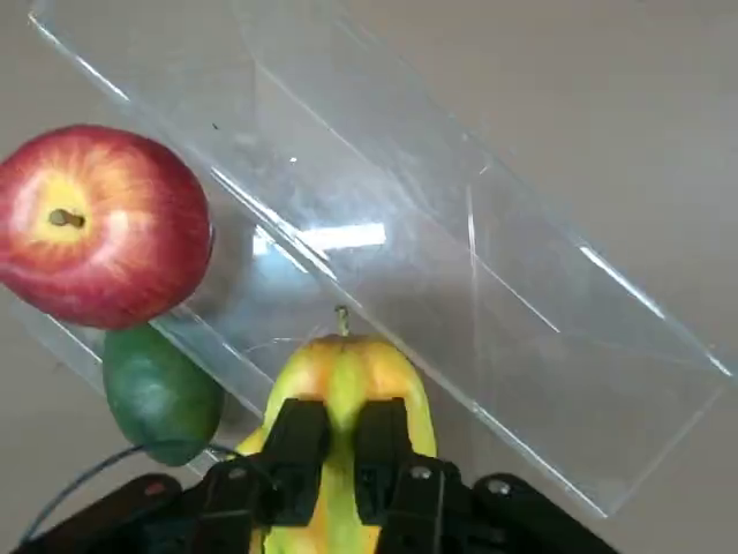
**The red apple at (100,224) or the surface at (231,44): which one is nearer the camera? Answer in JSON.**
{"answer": "red apple at (100,224)"}

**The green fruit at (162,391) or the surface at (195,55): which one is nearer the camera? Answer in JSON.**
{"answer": "green fruit at (162,391)"}

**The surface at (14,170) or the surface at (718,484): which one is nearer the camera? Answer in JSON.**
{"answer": "surface at (14,170)"}

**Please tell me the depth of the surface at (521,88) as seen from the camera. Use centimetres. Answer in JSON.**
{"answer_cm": 31.2}

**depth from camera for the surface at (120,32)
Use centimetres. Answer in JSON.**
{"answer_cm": 30.8}

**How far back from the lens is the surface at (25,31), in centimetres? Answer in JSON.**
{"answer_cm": 30.7}

